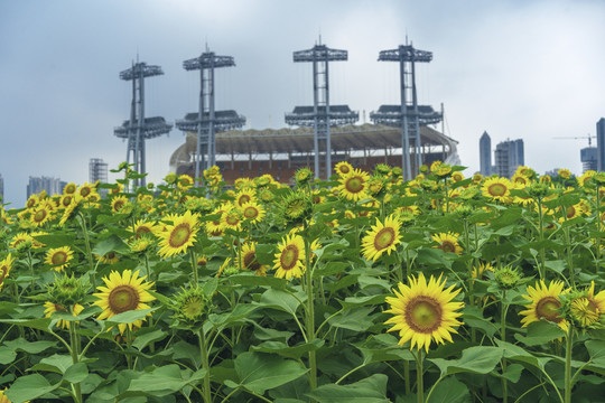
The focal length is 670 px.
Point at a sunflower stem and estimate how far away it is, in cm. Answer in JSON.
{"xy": [310, 312], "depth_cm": 171.4}
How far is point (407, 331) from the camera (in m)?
1.579
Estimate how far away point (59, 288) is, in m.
1.620
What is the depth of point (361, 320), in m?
1.756
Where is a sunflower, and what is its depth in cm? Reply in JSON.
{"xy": [424, 311], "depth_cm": 160.8}
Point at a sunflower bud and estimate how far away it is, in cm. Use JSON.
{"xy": [67, 291], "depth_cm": 162.0}
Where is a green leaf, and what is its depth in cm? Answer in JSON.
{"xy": [165, 380], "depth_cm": 150.1}
